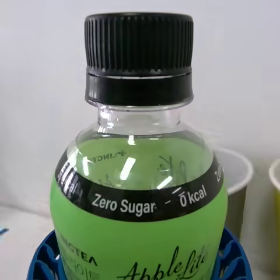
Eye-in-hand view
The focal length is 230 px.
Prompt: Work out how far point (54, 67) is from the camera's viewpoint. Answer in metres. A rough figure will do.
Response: 0.45 m

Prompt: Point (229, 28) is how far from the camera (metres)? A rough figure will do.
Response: 0.32 m

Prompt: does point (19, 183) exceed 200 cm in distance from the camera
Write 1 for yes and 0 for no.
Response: 0

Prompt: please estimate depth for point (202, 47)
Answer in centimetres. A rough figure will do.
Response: 34 cm

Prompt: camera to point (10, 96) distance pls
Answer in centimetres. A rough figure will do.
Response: 54 cm

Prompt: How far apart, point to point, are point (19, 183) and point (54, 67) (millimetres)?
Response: 381 mm

